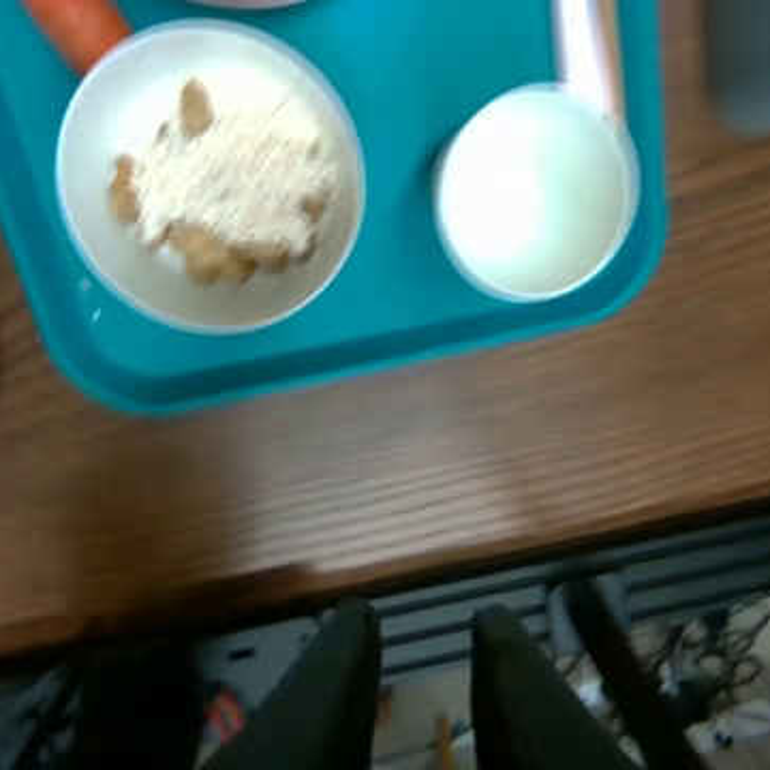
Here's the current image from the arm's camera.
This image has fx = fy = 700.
the orange carrot at x=86, y=39 height off gripper centerline, wrist view (inches; count down as positive)	-3
the orange carrot at x=86, y=39 horizontal side vs hand	left
the orange carrot at x=86, y=39 forward distance from tips along the gripper's pointing direction (inches)	9
